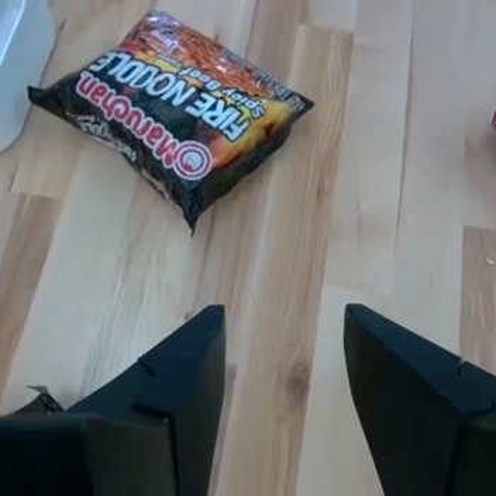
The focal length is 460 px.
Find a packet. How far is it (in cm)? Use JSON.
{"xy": [196, 114], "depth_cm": 26.9}
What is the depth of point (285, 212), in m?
0.30
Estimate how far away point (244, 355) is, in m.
0.27
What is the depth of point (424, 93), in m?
0.34
